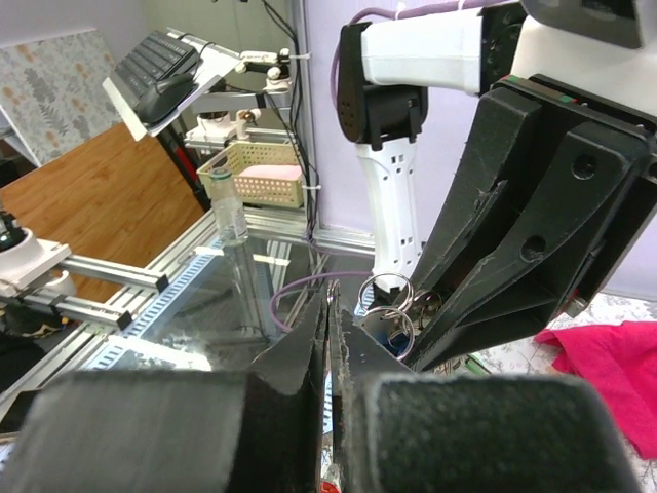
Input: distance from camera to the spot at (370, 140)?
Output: 452 millimetres.
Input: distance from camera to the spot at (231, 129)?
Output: 1391 millimetres.
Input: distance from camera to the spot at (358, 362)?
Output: 83 millimetres.
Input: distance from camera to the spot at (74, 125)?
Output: 2000 millimetres.
